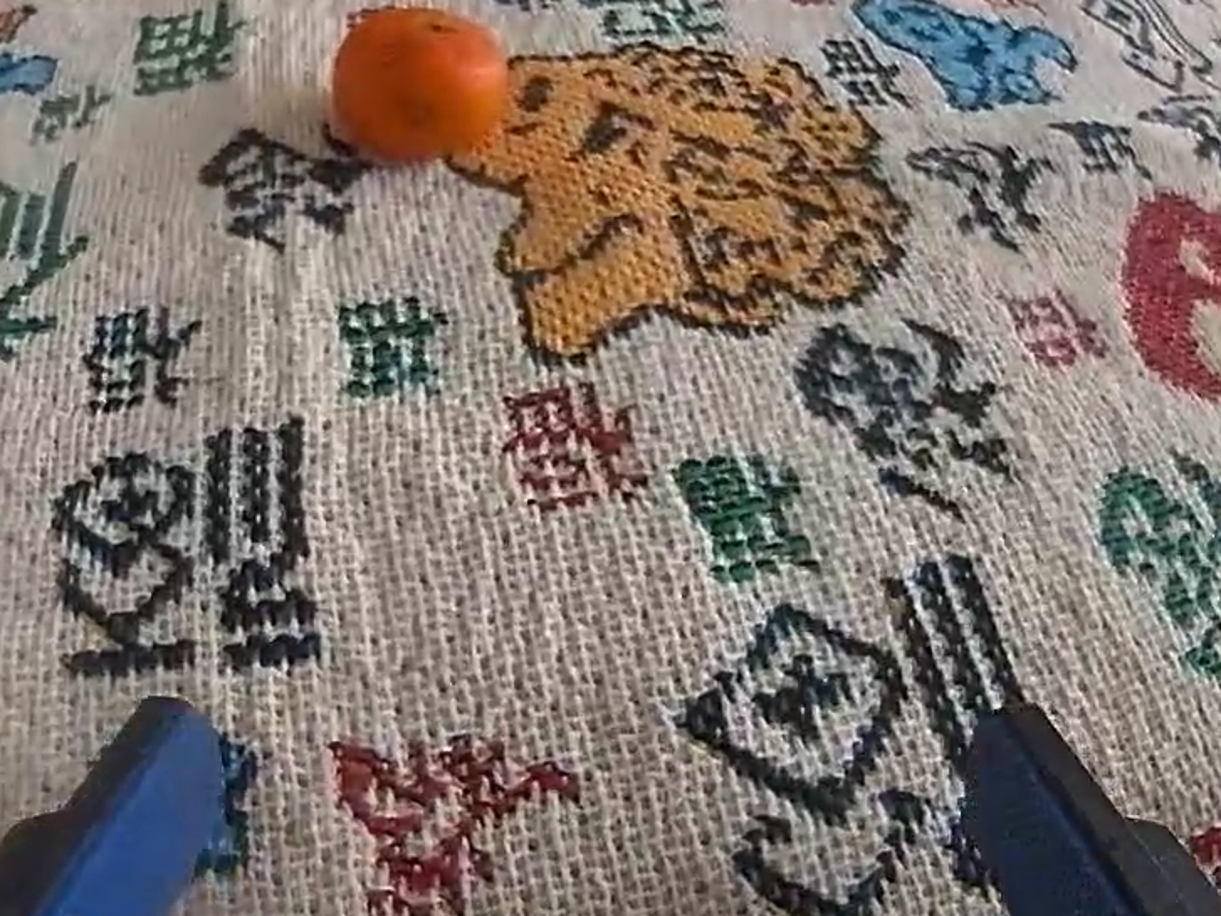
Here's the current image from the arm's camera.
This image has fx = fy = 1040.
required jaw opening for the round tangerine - 35 millimetres
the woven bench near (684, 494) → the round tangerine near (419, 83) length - 90 millimetres
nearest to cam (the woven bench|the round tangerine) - the woven bench
